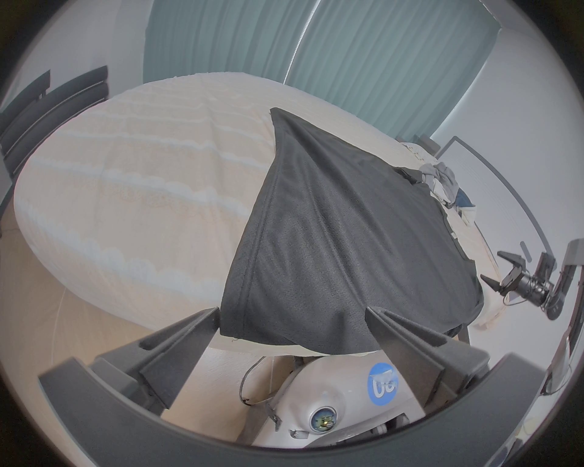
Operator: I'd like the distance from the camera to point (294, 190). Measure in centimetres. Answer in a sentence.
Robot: Relative to the camera, point (294, 190) sits at a depth of 16.9 cm.
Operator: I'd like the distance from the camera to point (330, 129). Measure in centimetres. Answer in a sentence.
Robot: Relative to the camera, point (330, 129) sits at a depth of 38.1 cm.
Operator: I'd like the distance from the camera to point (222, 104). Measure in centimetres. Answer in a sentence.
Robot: Relative to the camera, point (222, 104) sits at a depth of 26.4 cm.
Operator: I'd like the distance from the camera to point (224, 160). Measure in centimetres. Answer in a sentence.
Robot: Relative to the camera, point (224, 160) sits at a depth of 16.3 cm.
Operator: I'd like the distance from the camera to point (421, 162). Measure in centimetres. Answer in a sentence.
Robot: Relative to the camera, point (421, 162) sits at a depth of 100.8 cm.
